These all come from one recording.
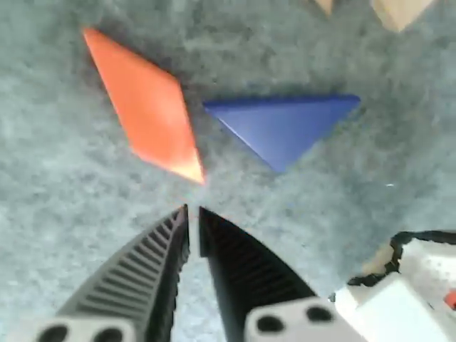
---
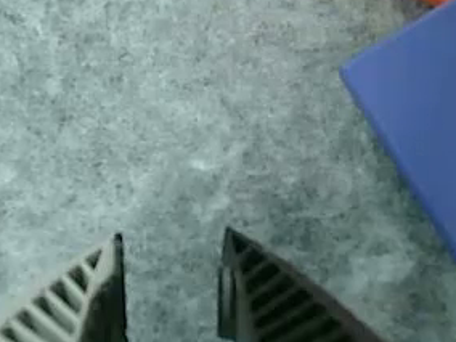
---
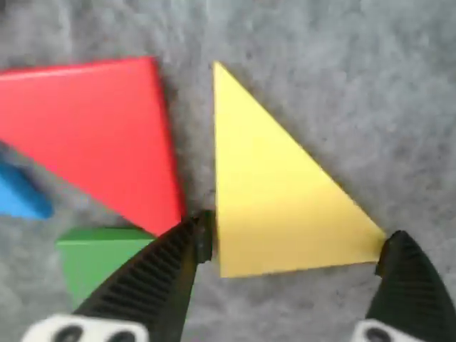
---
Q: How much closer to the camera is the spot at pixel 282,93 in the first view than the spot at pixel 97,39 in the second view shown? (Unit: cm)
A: 2.3
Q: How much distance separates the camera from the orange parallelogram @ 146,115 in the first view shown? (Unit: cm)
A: 12.3
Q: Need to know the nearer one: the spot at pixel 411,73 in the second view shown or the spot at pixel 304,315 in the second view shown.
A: spot at pixel 304,315 in the second view shown
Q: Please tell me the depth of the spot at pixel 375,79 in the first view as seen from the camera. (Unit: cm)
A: 14.5
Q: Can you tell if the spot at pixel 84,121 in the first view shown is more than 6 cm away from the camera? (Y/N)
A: Y
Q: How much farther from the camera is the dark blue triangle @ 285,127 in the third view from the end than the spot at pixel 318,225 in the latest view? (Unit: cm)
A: 3.0
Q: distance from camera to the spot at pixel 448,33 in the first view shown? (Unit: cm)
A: 14.0
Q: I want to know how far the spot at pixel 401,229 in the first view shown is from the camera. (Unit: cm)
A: 20.5
